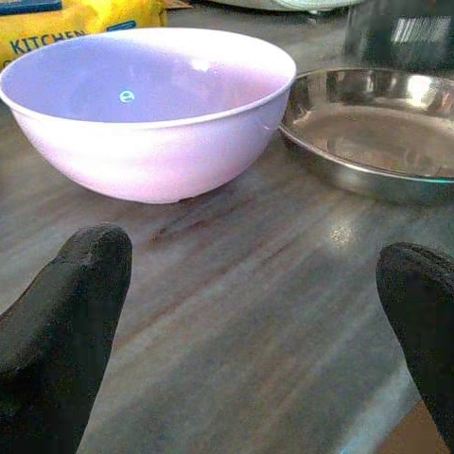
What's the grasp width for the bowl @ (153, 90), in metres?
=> 0.114
